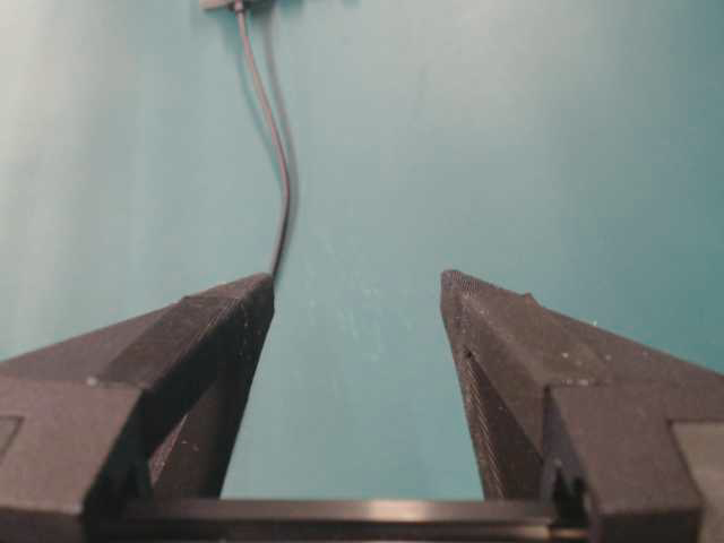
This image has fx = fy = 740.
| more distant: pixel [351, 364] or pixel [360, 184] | Pixel [360, 184] |
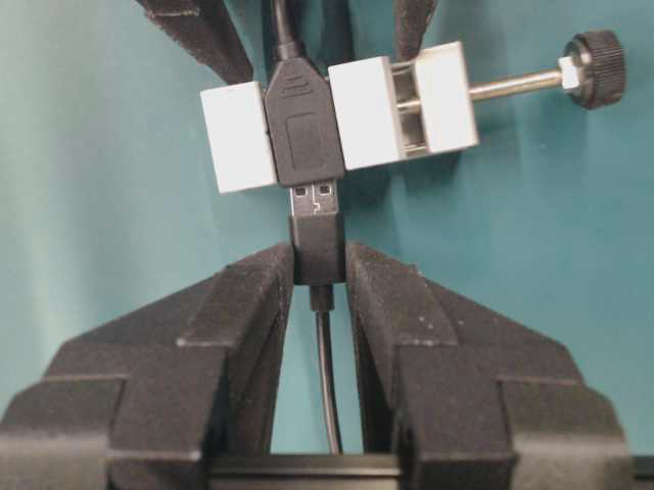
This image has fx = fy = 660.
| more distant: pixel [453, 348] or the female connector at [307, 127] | The female connector at [307, 127] |
